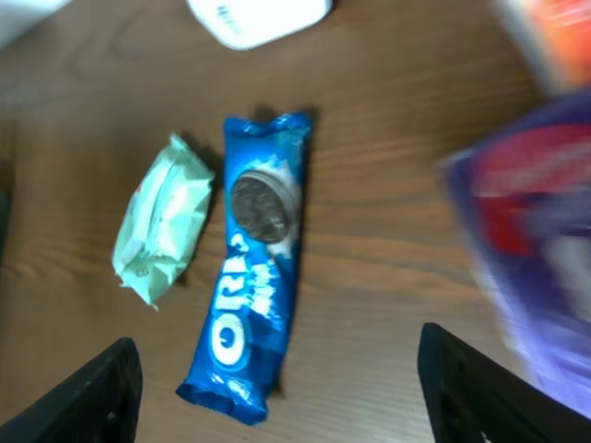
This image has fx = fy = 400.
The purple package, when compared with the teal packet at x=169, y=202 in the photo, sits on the right.
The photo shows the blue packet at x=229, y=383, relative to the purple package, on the left.
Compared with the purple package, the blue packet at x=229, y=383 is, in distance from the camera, farther.
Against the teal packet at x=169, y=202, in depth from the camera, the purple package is closer.
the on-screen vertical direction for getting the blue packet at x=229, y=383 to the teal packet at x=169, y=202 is up
